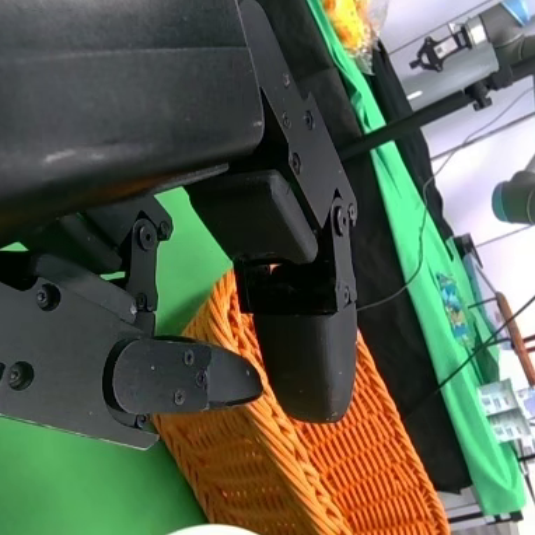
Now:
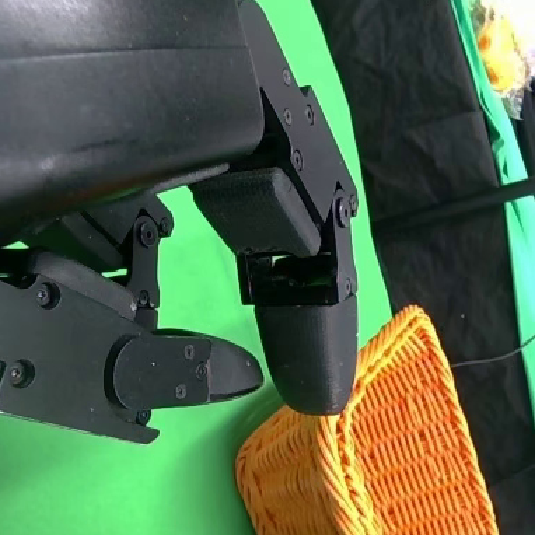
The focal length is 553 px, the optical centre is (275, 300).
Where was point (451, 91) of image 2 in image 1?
[305, 51]
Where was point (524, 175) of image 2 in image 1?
[382, 123]
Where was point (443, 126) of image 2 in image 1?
[303, 86]
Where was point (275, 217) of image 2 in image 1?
on the gripper
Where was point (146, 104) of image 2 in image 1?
on the gripper
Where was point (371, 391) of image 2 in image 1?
hidden
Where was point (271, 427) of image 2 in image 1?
hidden
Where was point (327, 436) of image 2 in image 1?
[220, 324]
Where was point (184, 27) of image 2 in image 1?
on the gripper
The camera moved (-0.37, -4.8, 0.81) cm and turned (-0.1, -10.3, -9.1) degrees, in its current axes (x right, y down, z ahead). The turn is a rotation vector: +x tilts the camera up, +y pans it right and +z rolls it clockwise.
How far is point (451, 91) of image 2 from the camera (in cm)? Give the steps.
Same point in image 1: (305, 51)
Lens distortion: small
Corrected for the turn = (305, 51) rotated by (0.1, 10.3, 9.1) degrees = (447, 58)
Parallax in y = 58 - 91 = -33 px
Pixels from centre = 58 - 300 = -242 px
Depth = (focal length · move down - pixels from centre · move ahead) / parallax = (553 · (-4.8) - (-242) · 0.81) / (-33) = (-2654.4 - (-196.02)) / (-33) = -2458.38 / (-33) = 74.5 cm
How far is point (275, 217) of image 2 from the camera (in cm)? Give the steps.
Same point in image 1: it moves with the camera, so can't triangulate
Depth ≈ 11.0 cm
